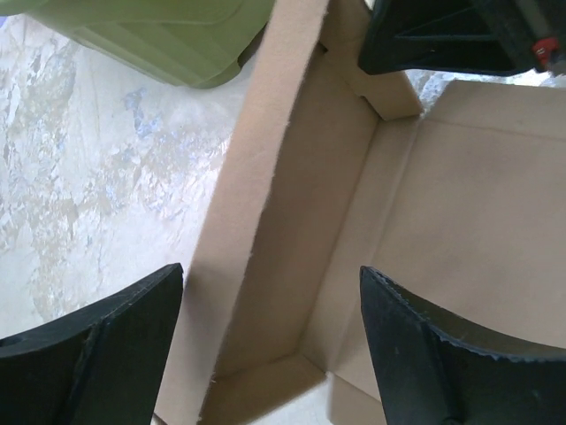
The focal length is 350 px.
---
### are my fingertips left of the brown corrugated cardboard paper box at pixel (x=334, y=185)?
yes

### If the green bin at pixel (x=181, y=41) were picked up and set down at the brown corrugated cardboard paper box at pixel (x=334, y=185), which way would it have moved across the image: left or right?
right

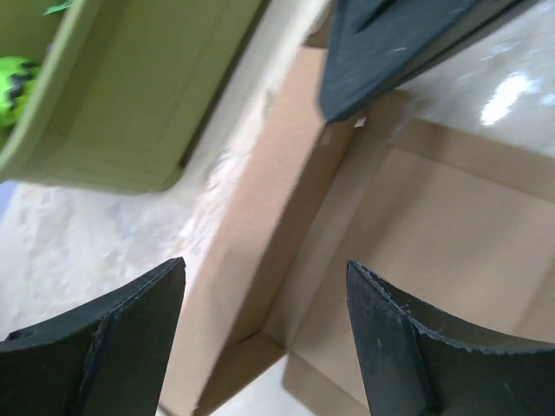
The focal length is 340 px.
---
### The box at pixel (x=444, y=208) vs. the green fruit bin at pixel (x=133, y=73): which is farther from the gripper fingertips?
the green fruit bin

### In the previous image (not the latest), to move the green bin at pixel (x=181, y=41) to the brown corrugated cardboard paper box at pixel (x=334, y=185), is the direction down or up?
down

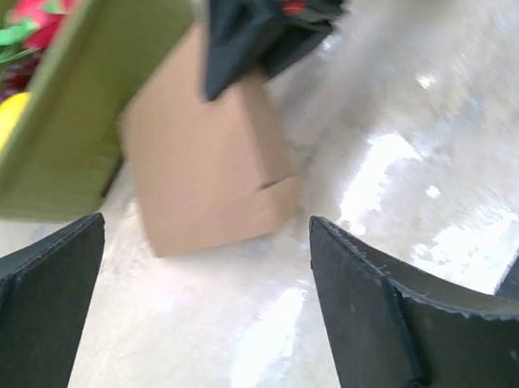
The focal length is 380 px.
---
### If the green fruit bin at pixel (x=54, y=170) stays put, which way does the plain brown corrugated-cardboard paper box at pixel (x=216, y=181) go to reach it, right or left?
left

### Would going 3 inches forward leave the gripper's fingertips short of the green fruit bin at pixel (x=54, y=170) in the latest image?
yes

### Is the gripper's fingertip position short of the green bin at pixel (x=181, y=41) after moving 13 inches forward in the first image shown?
no

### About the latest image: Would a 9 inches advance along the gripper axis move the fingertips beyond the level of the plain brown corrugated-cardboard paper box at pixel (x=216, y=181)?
yes

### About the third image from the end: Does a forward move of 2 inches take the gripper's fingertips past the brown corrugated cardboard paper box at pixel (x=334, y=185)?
no

